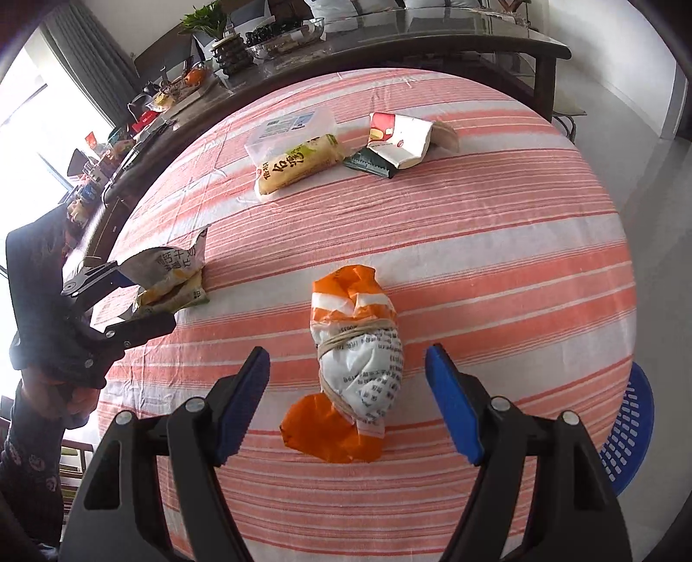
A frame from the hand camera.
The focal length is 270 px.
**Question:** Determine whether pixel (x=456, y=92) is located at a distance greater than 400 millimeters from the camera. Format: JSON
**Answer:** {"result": false}

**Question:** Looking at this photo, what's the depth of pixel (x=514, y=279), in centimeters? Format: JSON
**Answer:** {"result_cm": 14.0}

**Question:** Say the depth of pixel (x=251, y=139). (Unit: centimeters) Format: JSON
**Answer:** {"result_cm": 24.9}

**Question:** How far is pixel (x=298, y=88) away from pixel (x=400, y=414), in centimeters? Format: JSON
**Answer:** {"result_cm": 49.6}

